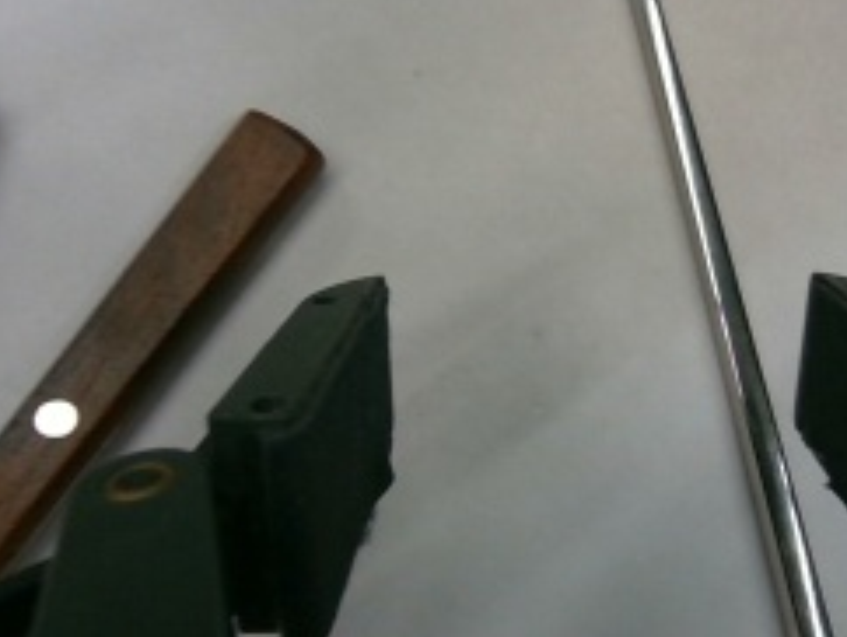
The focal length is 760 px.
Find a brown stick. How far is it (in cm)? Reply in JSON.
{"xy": [264, 166], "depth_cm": 13.3}
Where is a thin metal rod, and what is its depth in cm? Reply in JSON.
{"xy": [803, 610], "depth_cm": 14.0}
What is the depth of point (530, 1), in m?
0.156
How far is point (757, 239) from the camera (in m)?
0.153
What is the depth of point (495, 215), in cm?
14.7
